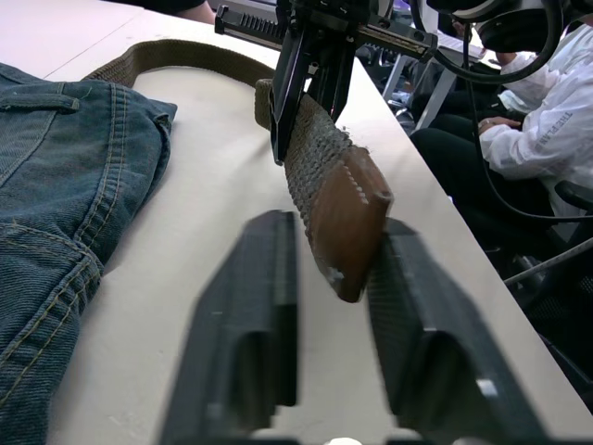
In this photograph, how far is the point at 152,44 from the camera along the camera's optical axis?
40.9 centimetres

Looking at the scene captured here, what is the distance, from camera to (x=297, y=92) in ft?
0.58

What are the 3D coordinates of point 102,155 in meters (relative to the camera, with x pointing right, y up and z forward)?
(-0.133, 0.045, 0.248)

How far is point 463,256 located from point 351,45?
0.585 feet

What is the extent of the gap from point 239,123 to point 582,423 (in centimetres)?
33.7

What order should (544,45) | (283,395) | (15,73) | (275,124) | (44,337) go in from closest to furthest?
(283,395) < (44,337) < (275,124) < (544,45) < (15,73)

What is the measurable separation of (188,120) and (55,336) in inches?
9.83

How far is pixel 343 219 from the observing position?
8.0 centimetres

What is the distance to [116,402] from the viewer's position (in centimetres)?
14.5

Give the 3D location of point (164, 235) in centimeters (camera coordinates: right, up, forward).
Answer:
(-8.1, -0.8, 22.5)

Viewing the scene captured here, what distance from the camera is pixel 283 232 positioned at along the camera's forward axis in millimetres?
79

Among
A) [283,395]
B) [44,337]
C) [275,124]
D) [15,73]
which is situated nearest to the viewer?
[283,395]

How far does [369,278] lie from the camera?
0.270ft

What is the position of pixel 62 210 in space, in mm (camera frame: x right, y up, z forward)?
(-116, 5, 179)

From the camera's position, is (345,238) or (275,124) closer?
(345,238)

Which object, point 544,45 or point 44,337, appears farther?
point 544,45

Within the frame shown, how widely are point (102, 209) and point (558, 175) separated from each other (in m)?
1.03

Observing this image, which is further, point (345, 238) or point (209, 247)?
point (209, 247)

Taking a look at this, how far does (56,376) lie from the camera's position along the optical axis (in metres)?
0.13

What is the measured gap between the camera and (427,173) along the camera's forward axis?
376mm

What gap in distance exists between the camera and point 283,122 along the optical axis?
0.579ft

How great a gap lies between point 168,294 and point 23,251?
0.07 metres

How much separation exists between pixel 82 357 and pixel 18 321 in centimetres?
3.4
